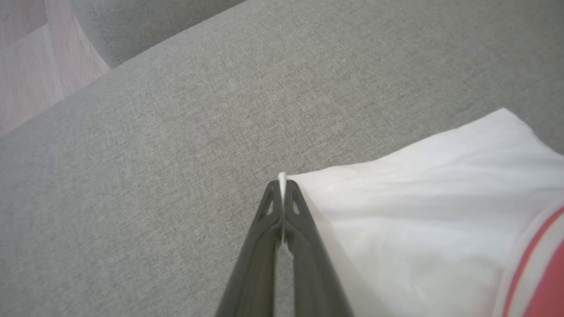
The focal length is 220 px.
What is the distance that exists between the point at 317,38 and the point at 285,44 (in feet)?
0.069

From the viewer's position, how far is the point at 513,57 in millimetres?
120

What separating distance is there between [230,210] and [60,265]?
0.108m

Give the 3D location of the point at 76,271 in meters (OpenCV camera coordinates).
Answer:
(-0.117, 0.060, 0.117)

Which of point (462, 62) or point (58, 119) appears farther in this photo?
point (58, 119)

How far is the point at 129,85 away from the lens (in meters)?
0.153

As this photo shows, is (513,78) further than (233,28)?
No

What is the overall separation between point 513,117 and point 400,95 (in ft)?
0.195

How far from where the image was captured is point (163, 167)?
0.127 m

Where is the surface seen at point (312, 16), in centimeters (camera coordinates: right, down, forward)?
(2.2, -10.6, 14.8)

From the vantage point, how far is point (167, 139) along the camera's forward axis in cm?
13.2

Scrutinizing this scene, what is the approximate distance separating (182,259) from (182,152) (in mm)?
60

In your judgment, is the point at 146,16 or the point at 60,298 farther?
the point at 146,16

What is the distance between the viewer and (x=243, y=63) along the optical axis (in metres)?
0.142

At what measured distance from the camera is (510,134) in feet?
0.336

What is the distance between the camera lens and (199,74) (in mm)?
145

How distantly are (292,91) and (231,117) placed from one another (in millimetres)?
40

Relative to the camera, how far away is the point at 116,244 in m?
0.118

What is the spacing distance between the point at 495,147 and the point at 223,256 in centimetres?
14.7

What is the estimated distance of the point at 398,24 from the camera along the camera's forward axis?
0.444 feet

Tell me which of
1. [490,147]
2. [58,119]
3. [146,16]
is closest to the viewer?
[490,147]

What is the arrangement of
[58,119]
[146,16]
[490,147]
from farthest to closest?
[146,16] → [58,119] → [490,147]

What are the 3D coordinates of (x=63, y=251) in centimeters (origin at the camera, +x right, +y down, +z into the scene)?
(-12.9, 5.0, 12.1)
